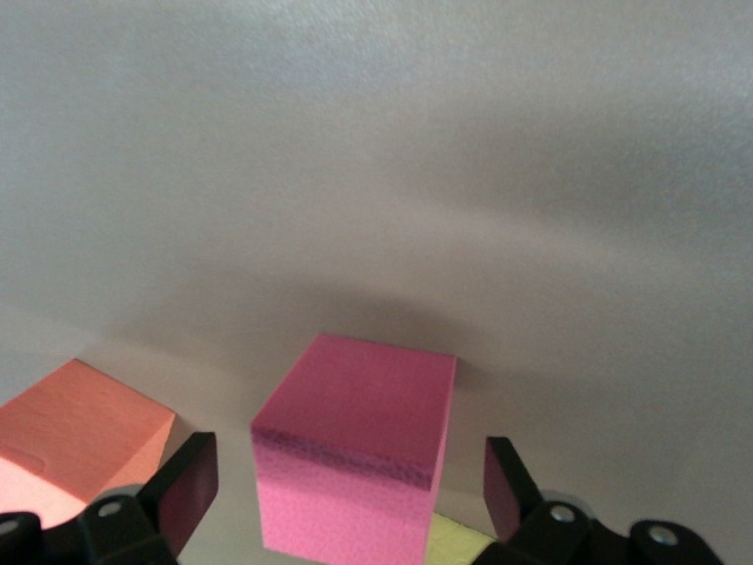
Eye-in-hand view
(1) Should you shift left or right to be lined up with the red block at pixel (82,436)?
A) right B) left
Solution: B
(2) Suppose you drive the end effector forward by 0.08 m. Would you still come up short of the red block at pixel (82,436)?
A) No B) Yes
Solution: A
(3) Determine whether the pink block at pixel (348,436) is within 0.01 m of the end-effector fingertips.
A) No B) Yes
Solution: A
